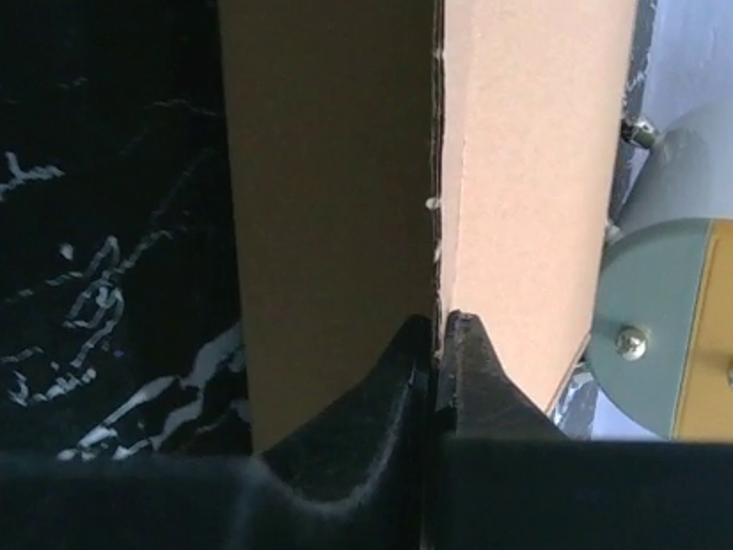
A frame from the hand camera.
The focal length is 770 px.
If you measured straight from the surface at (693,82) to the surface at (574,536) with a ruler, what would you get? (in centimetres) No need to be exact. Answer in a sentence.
The surface at (693,82) and the surface at (574,536) sit about 68 centimetres from each other.
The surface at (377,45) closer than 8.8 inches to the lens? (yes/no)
Yes.
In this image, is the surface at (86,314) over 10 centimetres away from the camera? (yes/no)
Yes.
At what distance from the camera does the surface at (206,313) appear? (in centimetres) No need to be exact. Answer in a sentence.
In camera coordinates, the surface at (206,313) has a depth of 22 centimetres.
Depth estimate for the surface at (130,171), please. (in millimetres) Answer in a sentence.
From where the picture was taken, the surface at (130,171) is about 180 millimetres away.
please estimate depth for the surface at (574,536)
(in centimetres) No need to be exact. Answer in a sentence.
Measured from the camera, the surface at (574,536) is 3 centimetres away.
